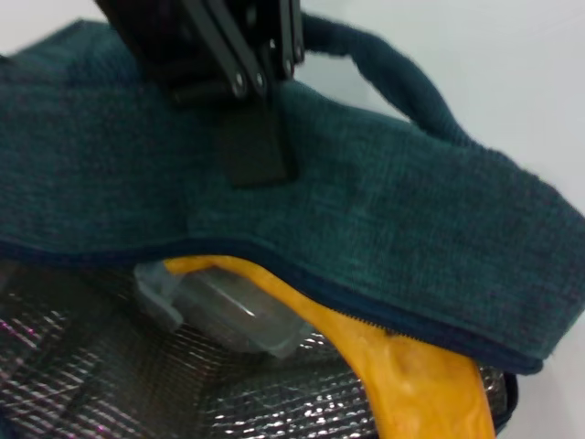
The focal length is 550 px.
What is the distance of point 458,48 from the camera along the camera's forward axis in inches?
15.28

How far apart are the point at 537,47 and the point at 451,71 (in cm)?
7.2

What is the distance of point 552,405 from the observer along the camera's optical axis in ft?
1.128

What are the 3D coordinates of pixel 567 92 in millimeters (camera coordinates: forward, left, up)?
(396, -190, 91)

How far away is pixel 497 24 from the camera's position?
39.6cm

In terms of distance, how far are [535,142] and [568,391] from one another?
0.165 meters

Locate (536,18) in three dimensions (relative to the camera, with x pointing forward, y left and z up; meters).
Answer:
(0.403, -0.171, 0.146)

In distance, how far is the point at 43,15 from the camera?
0.356 m

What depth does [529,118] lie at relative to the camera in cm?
38.8

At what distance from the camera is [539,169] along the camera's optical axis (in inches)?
14.96

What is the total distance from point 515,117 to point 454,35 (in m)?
0.071

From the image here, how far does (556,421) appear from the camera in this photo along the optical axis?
34.2cm

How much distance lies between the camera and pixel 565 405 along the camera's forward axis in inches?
13.58

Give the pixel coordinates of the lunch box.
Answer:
(229, 312)
